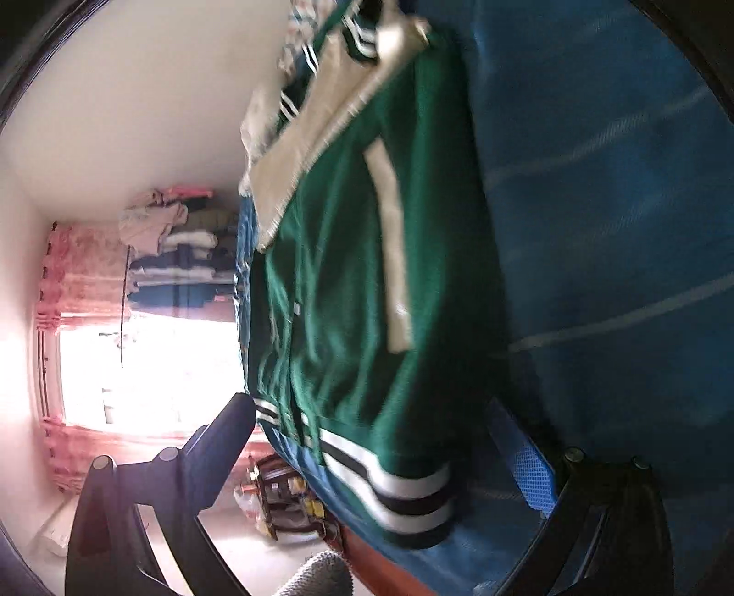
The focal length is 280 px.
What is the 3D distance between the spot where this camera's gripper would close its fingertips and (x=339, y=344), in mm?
105

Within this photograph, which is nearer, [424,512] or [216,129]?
[424,512]

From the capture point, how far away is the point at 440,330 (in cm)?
11.1

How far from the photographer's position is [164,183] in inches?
58.55

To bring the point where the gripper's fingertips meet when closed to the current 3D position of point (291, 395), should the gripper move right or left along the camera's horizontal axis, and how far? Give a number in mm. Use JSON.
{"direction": "left", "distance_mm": 92}

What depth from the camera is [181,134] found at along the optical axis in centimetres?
114.4

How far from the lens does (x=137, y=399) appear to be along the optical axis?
5.264 ft

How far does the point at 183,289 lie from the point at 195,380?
0.73 meters

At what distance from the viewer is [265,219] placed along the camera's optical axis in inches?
18.99

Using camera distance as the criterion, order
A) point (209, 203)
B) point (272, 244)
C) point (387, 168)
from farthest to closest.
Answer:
1. point (209, 203)
2. point (272, 244)
3. point (387, 168)

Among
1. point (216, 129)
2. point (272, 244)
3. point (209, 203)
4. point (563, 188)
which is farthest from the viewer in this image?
point (209, 203)

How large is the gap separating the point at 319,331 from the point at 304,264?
3.59 inches

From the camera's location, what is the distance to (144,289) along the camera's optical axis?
1.52 m

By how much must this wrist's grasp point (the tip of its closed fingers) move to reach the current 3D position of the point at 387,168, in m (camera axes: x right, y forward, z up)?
(0.014, 0.060, 0.139)

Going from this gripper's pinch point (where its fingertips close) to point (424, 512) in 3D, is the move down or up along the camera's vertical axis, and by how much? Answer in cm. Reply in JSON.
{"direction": "down", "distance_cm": 6.0}

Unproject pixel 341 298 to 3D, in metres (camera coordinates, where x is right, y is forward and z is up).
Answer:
(-0.022, 0.232, 0.010)

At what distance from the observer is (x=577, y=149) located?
0.240ft

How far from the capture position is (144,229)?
142.6 cm

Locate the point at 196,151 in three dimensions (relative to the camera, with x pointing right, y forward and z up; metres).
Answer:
(-1.076, 1.323, 0.992)

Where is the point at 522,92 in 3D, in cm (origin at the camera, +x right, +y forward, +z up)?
(7.2, 8.7, 10.2)

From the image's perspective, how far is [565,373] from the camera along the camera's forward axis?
85mm

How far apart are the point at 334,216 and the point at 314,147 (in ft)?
0.44

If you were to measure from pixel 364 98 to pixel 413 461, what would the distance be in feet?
0.98

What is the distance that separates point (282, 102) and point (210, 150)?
4.172 ft

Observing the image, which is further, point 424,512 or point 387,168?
point 387,168

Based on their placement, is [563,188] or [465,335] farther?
[465,335]

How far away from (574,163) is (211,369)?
7.652ft
